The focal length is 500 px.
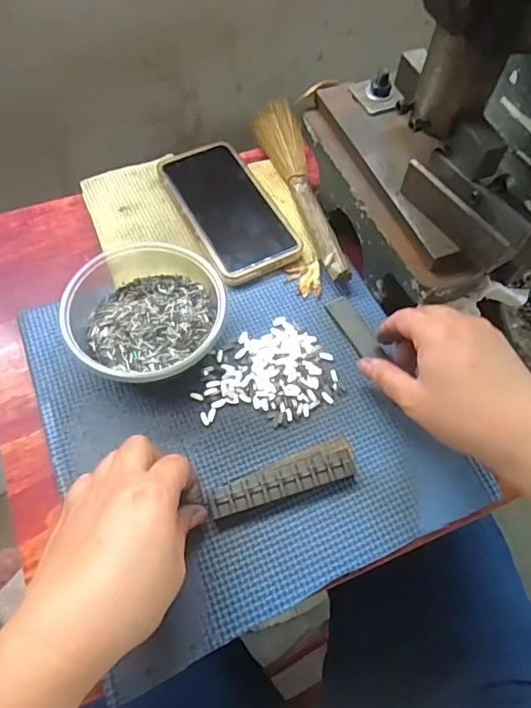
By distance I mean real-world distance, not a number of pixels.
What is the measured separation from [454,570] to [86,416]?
1.085 feet

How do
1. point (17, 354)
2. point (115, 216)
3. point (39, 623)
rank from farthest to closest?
1. point (115, 216)
2. point (17, 354)
3. point (39, 623)

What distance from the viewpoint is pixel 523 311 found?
39.1 cm

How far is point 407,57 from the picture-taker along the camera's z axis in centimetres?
37.0

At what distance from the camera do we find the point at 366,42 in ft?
1.971

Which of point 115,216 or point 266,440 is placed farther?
point 115,216

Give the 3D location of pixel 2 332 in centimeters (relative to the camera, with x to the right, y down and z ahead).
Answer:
(-21.3, -1.7, 40.7)

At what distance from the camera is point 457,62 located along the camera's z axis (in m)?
0.310

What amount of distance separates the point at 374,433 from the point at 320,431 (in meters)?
0.039

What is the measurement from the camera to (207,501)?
32.6cm

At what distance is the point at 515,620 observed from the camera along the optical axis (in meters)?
0.425

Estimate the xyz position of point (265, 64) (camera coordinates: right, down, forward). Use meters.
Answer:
(0.000, -0.347, 0.605)

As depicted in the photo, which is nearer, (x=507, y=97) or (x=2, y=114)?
(x=507, y=97)

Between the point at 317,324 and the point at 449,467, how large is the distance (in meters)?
0.146

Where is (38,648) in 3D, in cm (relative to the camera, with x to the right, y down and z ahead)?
(-9.5, 12.3, 21.0)

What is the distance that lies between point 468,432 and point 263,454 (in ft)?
0.449

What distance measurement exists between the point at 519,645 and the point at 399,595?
101 millimetres

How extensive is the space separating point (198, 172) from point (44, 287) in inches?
6.91

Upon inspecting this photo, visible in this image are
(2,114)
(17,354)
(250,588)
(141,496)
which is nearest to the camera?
(141,496)

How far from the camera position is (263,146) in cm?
50.7

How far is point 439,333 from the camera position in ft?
1.007

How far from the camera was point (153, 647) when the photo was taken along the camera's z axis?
0.970ft

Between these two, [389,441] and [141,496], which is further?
[389,441]
